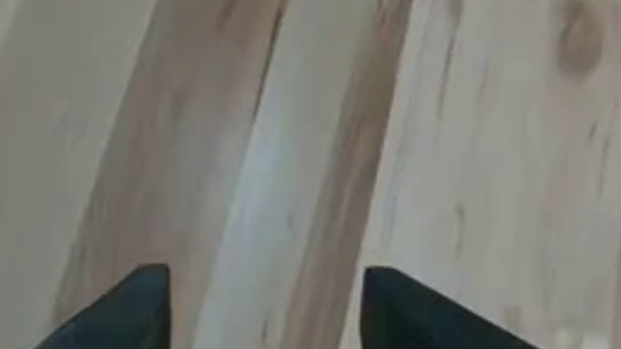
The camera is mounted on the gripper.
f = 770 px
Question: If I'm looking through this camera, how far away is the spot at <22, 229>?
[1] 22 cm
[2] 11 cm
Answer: [1] 22 cm

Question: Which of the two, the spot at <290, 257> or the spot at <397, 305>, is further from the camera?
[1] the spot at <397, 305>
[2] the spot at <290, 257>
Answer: [2] the spot at <290, 257>

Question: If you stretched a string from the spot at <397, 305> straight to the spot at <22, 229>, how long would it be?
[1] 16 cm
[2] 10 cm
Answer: [1] 16 cm

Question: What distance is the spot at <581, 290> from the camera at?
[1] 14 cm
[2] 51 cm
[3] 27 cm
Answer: [3] 27 cm

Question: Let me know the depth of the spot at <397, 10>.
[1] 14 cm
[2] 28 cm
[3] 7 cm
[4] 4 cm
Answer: [2] 28 cm

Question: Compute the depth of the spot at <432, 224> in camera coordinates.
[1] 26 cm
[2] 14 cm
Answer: [1] 26 cm

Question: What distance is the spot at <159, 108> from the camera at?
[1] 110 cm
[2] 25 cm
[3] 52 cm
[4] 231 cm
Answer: [2] 25 cm

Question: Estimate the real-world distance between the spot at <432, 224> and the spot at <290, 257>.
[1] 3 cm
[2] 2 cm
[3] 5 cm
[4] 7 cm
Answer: [3] 5 cm

